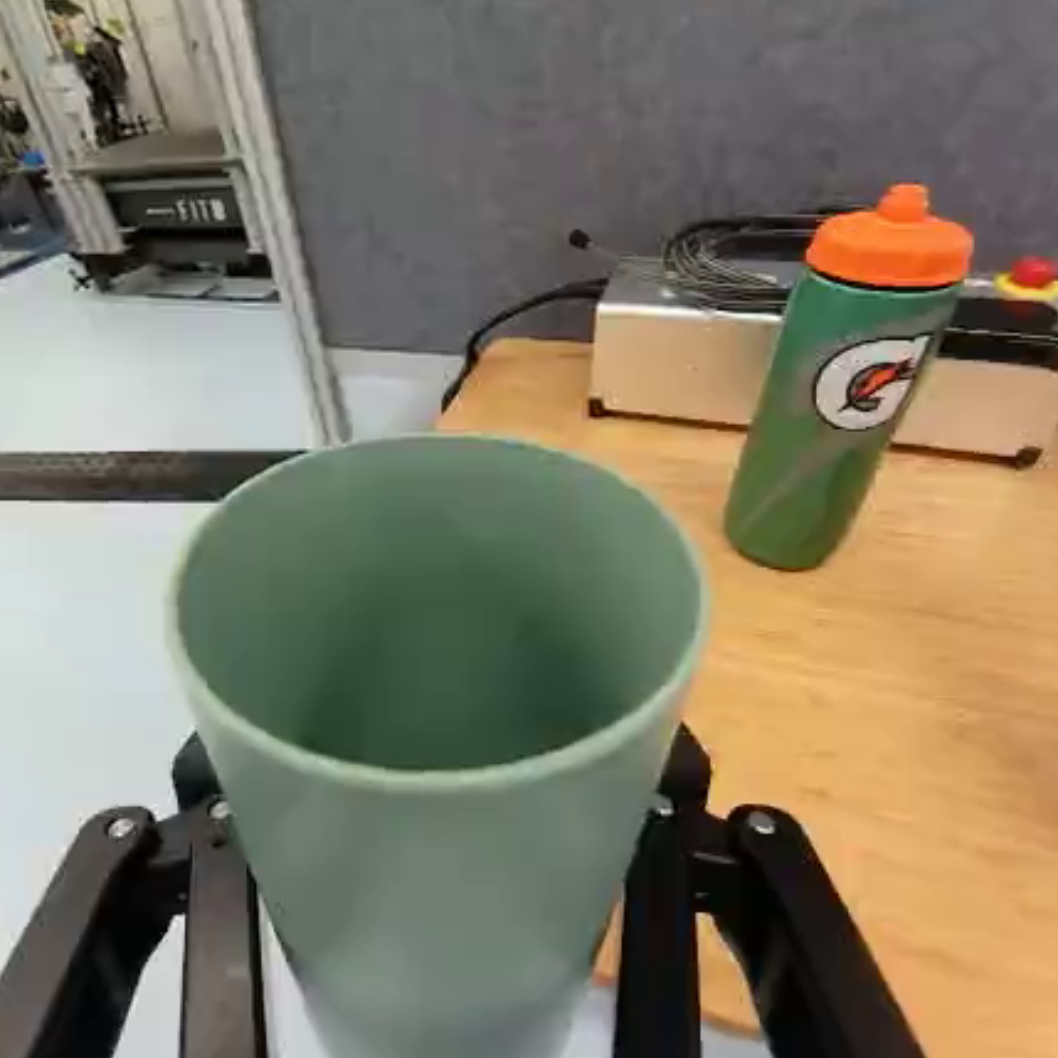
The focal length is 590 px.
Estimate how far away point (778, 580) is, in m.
0.384
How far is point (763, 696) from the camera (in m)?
0.324
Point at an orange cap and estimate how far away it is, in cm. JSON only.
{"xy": [898, 245], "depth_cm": 26.4}
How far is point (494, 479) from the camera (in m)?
0.111
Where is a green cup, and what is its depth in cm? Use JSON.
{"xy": [437, 637], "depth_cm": 13.0}
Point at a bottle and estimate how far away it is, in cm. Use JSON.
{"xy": [871, 304], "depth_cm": 27.4}
